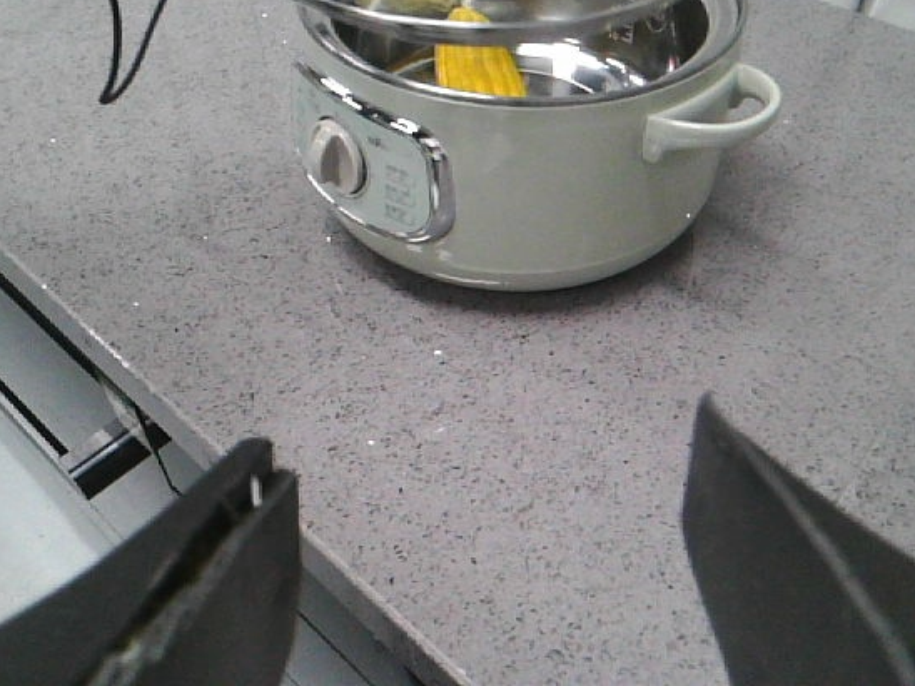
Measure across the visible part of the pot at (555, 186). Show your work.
Actual size ≈ 23.4 cm
Opposite edges: (298, 107), (768, 78)
Size in the image = sqrt((768 - 298)^2 + (107 - 78)^2) = 471 px
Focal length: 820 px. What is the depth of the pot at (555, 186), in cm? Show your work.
Depth = focal length * actual size / size in the image = 820 * 23.4 / 471 = 40.7 cm
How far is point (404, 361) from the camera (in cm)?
42.5
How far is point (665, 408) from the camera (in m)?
0.406
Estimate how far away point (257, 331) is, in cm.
44.0
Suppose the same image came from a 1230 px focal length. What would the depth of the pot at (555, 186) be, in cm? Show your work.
Depth = focal length * actual size / size in the image = 1230 * 23.4 / 471 = 61.1 cm
